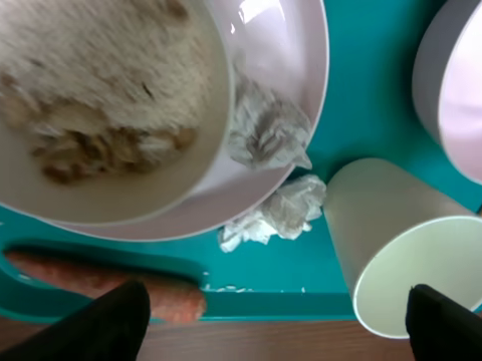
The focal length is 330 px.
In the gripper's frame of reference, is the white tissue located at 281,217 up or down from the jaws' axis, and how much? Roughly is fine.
3 centimeters down.
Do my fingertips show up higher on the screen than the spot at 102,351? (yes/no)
Yes.
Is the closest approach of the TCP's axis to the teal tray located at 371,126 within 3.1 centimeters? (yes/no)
No.
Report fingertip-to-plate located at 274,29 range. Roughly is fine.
12 centimeters.
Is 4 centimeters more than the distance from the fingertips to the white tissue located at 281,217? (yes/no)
No.
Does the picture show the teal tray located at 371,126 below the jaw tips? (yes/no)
No.
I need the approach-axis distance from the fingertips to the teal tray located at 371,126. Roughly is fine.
12 centimeters.
